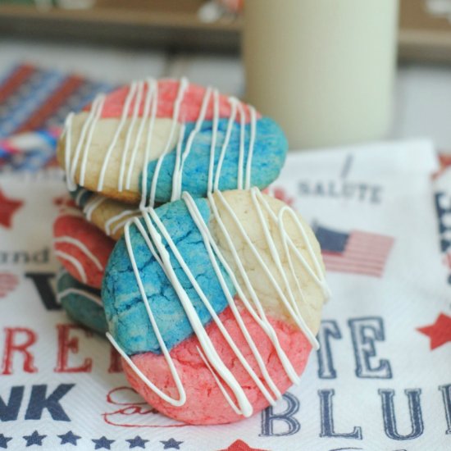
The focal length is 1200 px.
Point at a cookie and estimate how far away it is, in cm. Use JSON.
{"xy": [215, 304], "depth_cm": 35.7}
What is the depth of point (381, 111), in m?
0.512
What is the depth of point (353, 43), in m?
0.484
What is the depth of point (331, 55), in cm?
48.6
